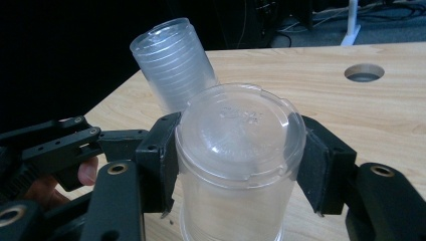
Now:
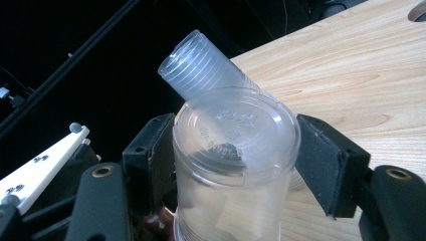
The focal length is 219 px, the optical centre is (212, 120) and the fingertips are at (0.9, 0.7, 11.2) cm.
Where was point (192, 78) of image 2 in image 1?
[170, 69]
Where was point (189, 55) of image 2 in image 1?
[174, 44]
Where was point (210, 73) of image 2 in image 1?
[190, 70]
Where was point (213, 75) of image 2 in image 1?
[193, 73]
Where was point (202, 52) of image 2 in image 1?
[188, 46]
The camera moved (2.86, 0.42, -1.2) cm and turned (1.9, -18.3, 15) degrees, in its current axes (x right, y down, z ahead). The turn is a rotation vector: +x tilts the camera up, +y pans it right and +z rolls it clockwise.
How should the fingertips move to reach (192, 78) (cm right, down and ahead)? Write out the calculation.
Match in image 1: (170, 69)
Lens distortion: small
Corrected for the turn = (170, 69) rotated by (-1.9, 18.3, -15) degrees = (229, 81)
Disparity in x = 229 − 192 = 37 px
Pixels from centre = 229 − 212 = 17 px
Depth = (focal length × move right − pixels from centre × move ahead) / disparity = (219 × 2.86 − 17 × (-1.2)) / 37 = (626.34 − (-20.4)) / 37 = 646.74 / 37 = 17.5 cm
Right of the camera = (x − centre x) × depth / focal length = (192 − 212) × 17.5 / 219 = -1.6 cm
Down from the camera = (y − centre y) × depth / focal length = (78 − 120) × 17.5 / 219 = -3.4 cm
From the fingertips = (right, down, depth) − fingertips = (-1.6, -3.4, 17.5) − (0.9, 0.7, 11.2) = (-2.5, -4.1, 6.3) cm
Is that point where the fingertips would close? no
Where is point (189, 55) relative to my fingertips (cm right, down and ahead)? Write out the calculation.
Match in image 1: (174, 44)
Lens distortion: small
Corrected for the turn = (174, 44) rotated by (-1.9, 18.3, -15) degrees = (227, 56)
Disparity in x = 227 − 189 = 38 px
Pixels from centre = 227 − 212 = 15 px
Depth = (focal length × move right − pixels from centre × move ahead) / disparity = (219 × 2.86 − 15 × (-1.2)) / 38 = (626.34 − (-18)) / 38 = 644.34 / 38 = 17.0 cm
Right of the camera = (x − centre x) × depth / focal length = (189 − 212) × 17.0 / 219 = -1.8 cm
Down from the camera = (y − centre y) × depth / focal length = (55 − 120) × 17.0 / 219 = -5.0 cm
From the fingertips = (right, down, depth) − fingertips = (-1.8, -5.0, 17.0) − (0.9, 0.7, 11.2) = (-2.7, -5.7, 5.8) cm
Is that point where the fingertips would close? no
